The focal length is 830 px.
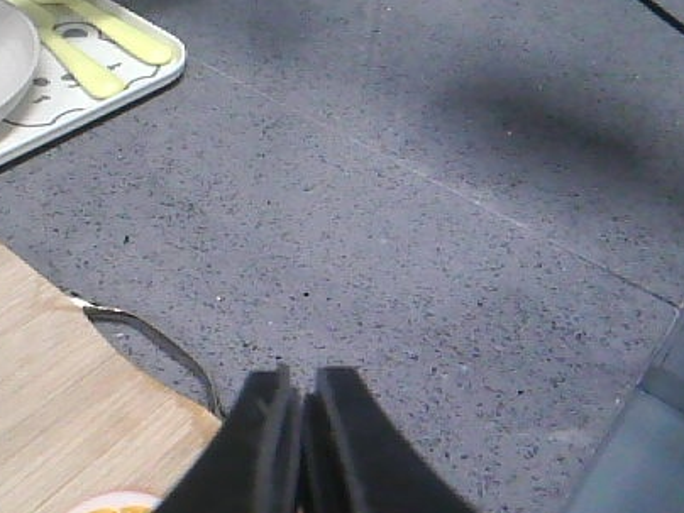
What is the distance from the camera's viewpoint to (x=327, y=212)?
1.512 feet

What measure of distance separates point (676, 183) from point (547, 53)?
0.500 ft

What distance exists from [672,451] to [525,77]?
3.251 ft

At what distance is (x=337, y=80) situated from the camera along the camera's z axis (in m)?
0.558

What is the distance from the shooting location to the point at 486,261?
17.52 inches

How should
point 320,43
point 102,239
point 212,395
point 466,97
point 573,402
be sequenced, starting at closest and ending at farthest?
point 212,395 < point 573,402 < point 102,239 < point 466,97 < point 320,43

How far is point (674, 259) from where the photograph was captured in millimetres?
461

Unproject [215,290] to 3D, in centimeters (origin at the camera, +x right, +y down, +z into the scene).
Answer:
(-6.3, 1.7, 41.1)

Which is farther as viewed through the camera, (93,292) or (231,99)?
(231,99)

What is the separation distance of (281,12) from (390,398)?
35.4 centimetres

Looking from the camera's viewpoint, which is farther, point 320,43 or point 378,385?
point 320,43

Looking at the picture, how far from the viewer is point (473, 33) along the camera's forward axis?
0.622m

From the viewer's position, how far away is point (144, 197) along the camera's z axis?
455 mm

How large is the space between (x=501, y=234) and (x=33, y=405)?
0.848 feet

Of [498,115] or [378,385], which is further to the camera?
[498,115]

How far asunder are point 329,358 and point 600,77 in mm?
326

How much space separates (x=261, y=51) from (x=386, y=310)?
0.249m

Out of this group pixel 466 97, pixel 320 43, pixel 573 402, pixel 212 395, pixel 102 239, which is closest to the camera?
pixel 212 395

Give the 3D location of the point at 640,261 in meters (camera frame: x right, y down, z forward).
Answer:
(0.160, 0.002, 0.457)

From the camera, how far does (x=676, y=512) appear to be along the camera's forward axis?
1299 millimetres

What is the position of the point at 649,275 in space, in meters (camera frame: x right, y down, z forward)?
(0.162, 0.010, 0.450)

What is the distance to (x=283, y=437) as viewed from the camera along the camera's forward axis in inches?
4.07

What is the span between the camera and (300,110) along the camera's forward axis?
0.529 meters
